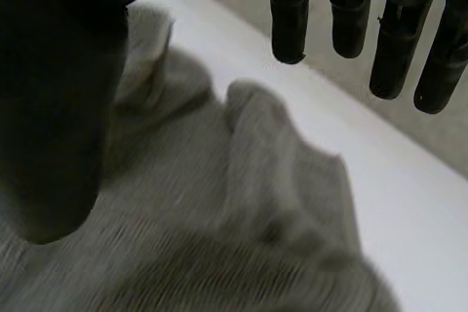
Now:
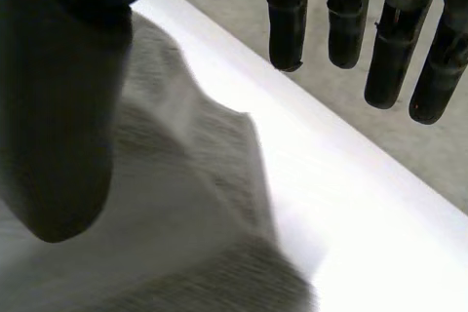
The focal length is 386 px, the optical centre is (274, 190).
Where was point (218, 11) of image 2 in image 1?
[316, 59]
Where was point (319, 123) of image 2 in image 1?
[407, 160]
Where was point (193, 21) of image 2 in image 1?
[294, 71]
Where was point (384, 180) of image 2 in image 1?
out of view
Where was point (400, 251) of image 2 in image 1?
out of view
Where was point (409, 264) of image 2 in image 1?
out of view
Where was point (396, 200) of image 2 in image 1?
out of view
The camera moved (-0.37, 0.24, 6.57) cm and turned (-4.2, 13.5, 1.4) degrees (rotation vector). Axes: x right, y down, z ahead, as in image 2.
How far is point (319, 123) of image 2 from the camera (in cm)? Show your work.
Match in image 1: (407, 160)
Lens distortion: small
Corrected for the turn = (407, 160) rotated by (4.2, -13.5, -1.4) degrees = (311, 131)
Disparity in x = 311 − 319 = -8 px, too small to triangulate
Depth ≈ 56.4 cm
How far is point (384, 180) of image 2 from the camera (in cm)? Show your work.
Match in image 1: out of view, so can't triangulate
Depth ≈ 52.0 cm
